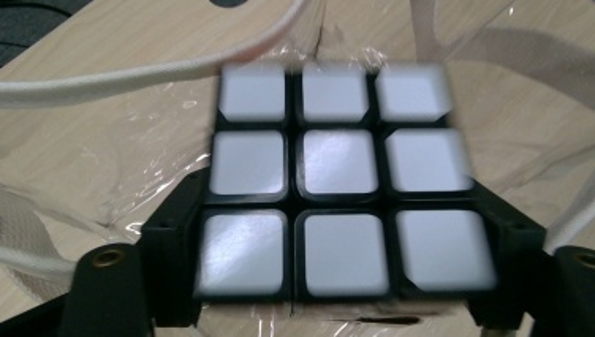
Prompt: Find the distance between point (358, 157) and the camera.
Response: roughly 6.3 cm

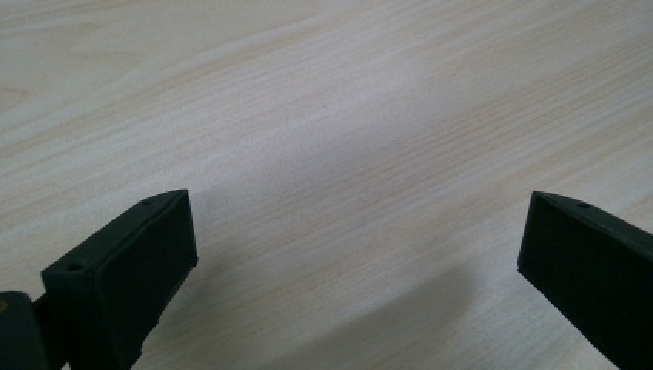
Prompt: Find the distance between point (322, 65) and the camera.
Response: roughly 13.4 cm

